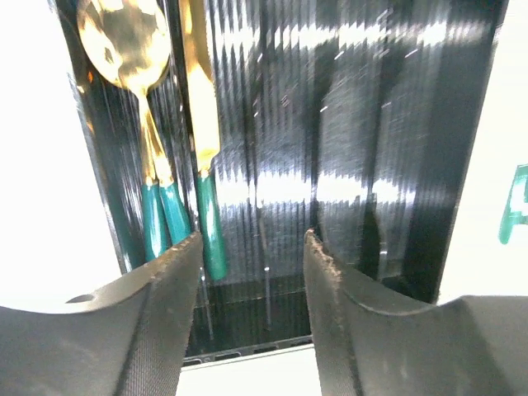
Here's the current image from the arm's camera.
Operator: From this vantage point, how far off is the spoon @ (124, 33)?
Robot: 15.0 cm.
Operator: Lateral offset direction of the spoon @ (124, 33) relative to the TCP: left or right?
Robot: Left.
